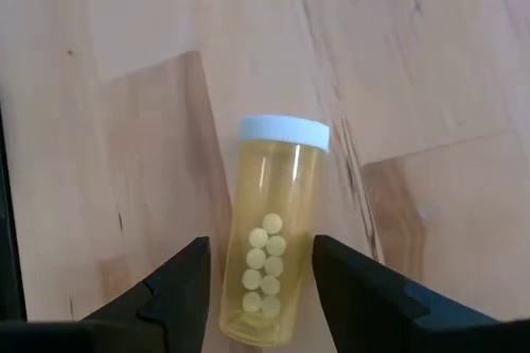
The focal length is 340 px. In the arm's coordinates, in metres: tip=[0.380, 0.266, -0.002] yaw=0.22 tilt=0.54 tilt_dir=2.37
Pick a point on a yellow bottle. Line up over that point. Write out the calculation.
Yellow bottle: pixel (268, 233)
Where the gripper would land: (269, 249)
Offset right in the picture ≈ -0.001 m
Offset up in the picture ≈ 0.005 m
Picture right, in the arm's axes = (cos(yaw), sin(yaw)) = (cos(0.22), sin(0.22)) = (0.976, 0.218)
Picture up, in the arm's axes = (-sin(yaw), cos(yaw)) = (-0.218, 0.976)
Move = offset right × picture right + offset up × picture up = -0.001 × (0.976, 0.218) + 0.005 × (-0.218, 0.976) = (-0.002, 0.005) m
New position = tip + move = (0.380, 0.266) + (-0.002, 0.005) = (0.378, 0.271) m
Distance to move = √((-0.002)² + 0.005²) = 0.005 m
Lined up before moving (within 0.02 m)? 0.005 < 0.02, so yes
